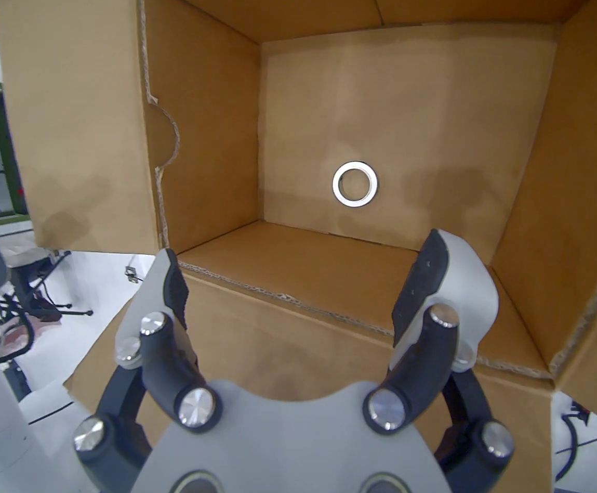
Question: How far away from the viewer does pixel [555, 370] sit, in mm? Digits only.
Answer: 124

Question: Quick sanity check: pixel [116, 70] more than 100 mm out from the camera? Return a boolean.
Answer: True

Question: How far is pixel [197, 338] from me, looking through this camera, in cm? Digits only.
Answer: 18.9

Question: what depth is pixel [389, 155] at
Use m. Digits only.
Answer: 0.257

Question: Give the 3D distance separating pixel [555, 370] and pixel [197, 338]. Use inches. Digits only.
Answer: 9.0

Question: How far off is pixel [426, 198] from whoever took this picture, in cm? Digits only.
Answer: 25.5

